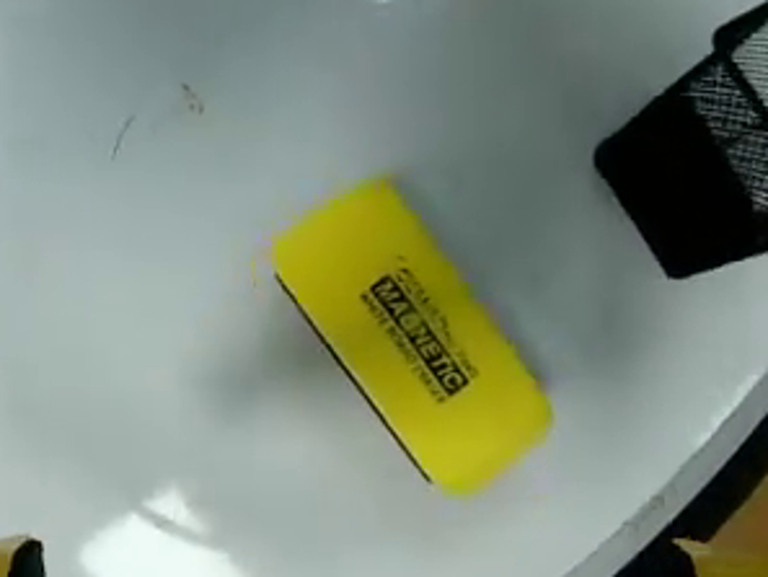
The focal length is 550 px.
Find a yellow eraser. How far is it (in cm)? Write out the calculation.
Position in the image: (404, 327)
Edges: (318, 207), (505, 464)
Size in the image = √((505 - 318)² + (464 - 207)²) = 318 px
True size ≈ 10.9 cm
Distance from the camera = focal length × true size / size in the image = 550 × 10.9 / 318 = 18.9 cm
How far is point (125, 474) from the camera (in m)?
0.194
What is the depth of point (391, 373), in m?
0.177
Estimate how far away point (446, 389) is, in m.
0.178
